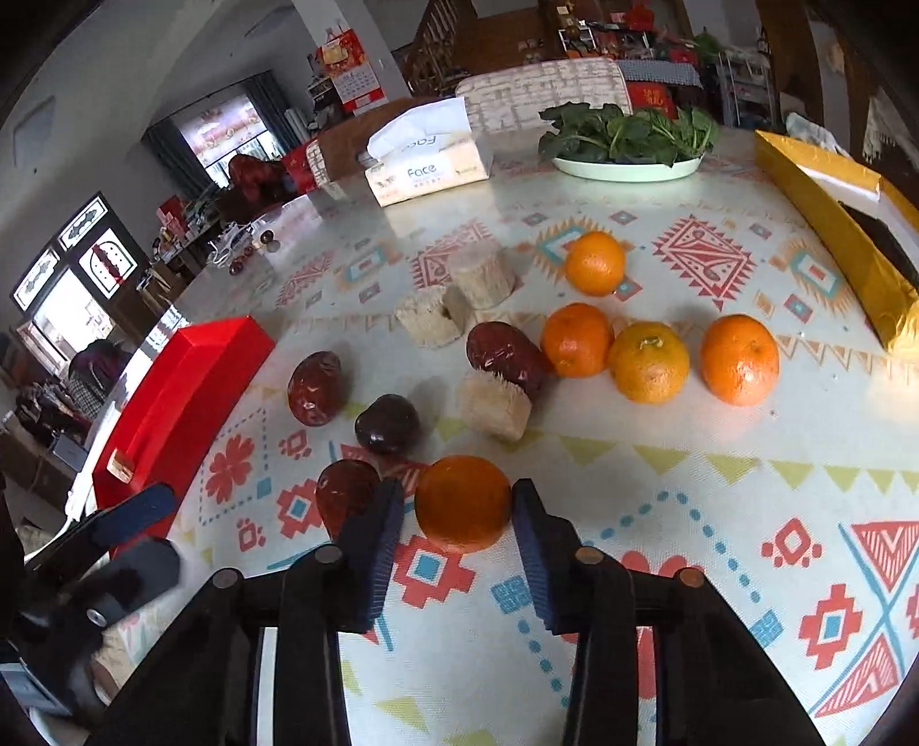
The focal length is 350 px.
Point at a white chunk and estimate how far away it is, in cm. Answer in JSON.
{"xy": [493, 405], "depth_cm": 12.7}
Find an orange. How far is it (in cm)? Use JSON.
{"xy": [738, 356], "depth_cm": 9.8}
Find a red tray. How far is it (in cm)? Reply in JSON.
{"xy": [186, 428], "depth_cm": 20.7}
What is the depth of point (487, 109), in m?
0.637
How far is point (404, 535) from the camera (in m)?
0.137
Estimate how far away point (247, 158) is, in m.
2.506
